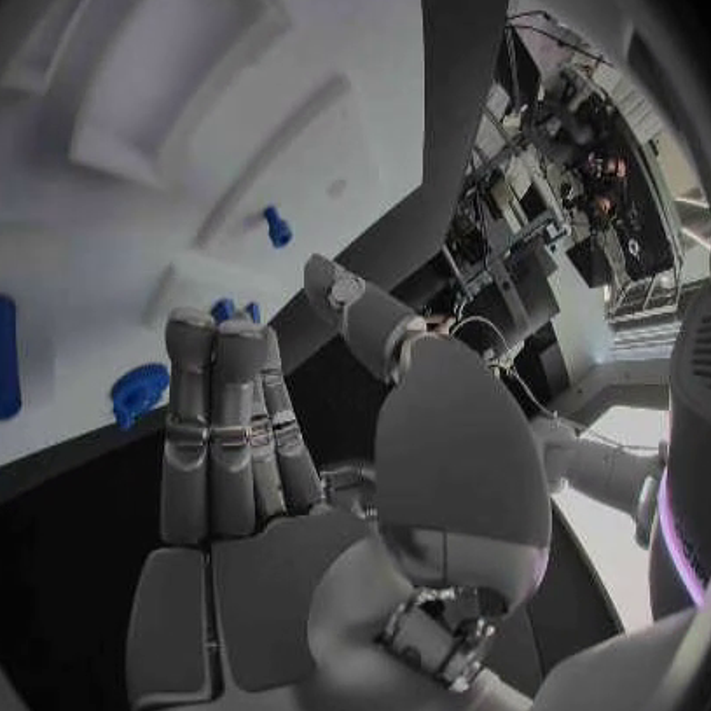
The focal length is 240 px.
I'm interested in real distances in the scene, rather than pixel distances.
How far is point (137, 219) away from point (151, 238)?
0.014m

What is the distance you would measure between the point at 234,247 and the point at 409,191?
0.601 ft

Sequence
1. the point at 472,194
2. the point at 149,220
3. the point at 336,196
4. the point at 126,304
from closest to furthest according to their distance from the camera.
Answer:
1. the point at 149,220
2. the point at 126,304
3. the point at 336,196
4. the point at 472,194

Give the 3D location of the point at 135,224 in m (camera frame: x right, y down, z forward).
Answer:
(-0.099, -0.051, 0.071)

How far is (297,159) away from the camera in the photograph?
4.30 inches

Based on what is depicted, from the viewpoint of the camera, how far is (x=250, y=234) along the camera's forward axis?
5.35 inches

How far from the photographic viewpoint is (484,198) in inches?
42.66

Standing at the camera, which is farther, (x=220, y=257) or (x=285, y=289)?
(x=285, y=289)

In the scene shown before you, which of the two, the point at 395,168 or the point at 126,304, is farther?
the point at 395,168

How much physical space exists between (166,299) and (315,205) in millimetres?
117

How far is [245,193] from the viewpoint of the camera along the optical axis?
0.343ft

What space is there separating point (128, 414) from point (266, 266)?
185mm

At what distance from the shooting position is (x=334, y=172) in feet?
0.447

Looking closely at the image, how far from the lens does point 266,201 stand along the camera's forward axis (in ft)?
0.395

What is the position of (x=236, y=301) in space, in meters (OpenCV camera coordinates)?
(-0.108, -0.041, 0.196)

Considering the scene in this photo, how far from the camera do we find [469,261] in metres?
1.557

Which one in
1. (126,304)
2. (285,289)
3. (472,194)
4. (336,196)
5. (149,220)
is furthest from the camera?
(472,194)

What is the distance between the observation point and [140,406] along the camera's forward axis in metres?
0.158

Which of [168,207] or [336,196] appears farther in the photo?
[336,196]

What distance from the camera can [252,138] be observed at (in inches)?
3.30

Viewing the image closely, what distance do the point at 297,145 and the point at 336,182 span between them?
0.161 ft

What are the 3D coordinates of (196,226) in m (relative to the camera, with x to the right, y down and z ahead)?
(-0.085, -0.058, 0.102)

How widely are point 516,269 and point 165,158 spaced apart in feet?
4.792
